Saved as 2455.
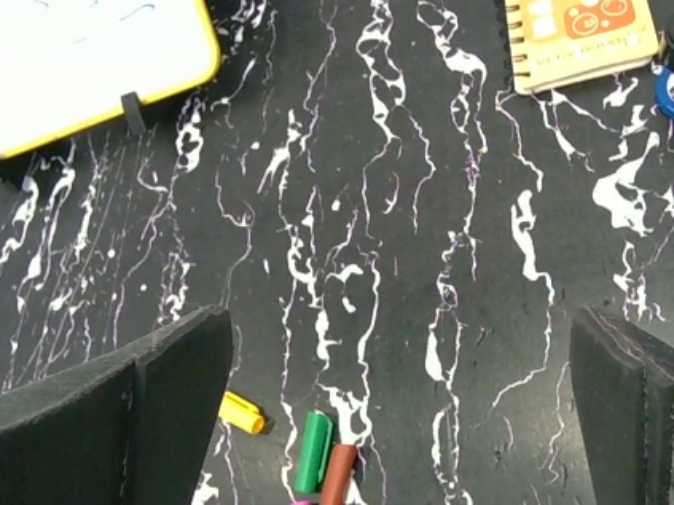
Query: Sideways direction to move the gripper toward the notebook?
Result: Right.
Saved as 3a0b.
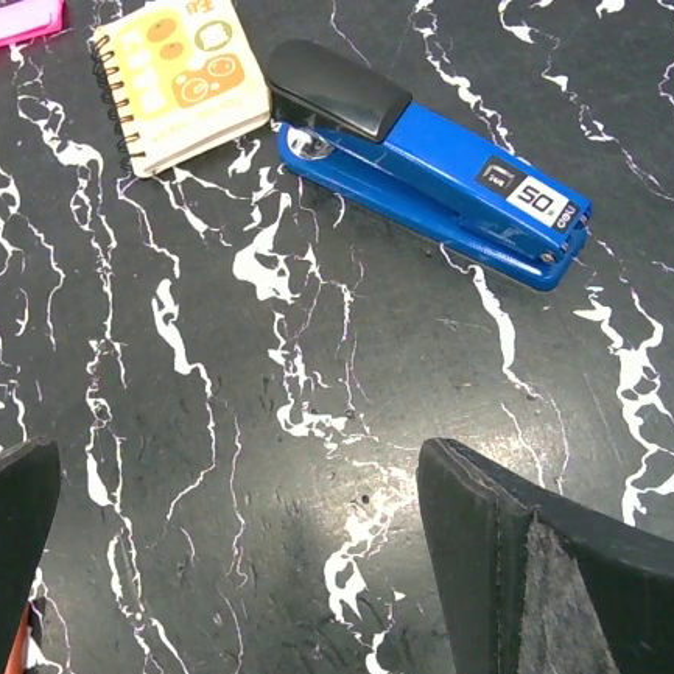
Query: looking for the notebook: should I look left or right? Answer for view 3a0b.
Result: Left.
